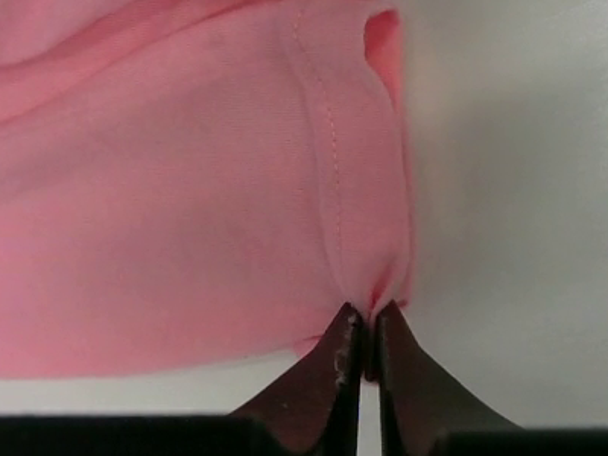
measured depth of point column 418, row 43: 5.1 in
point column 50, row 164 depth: 6.9 in
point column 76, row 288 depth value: 7.7 in
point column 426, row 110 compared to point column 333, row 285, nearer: Point column 426, row 110
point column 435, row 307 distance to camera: 6.0 in
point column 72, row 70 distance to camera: 6.4 in
